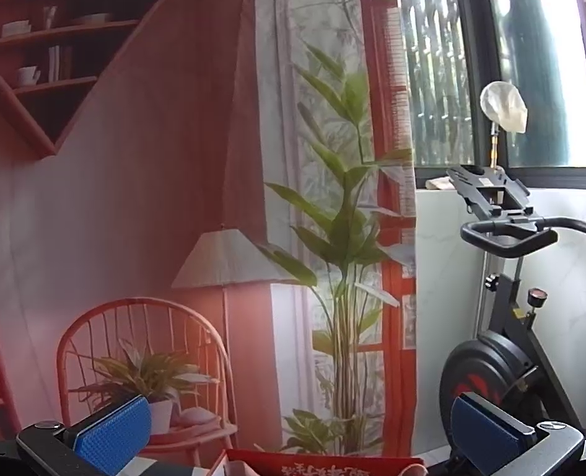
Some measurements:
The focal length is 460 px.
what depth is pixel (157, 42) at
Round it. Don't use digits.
ninety-four centimetres

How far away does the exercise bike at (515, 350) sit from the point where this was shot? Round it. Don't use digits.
one hundred fourteen centimetres

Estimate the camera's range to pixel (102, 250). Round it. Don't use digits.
ninety-four centimetres

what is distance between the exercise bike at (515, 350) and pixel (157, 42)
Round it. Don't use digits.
one hundred nineteen centimetres

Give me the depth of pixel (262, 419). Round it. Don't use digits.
one hundred eight centimetres

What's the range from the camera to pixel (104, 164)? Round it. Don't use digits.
ninety-three centimetres

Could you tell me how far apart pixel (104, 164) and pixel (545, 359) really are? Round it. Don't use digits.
one hundred seventeen centimetres

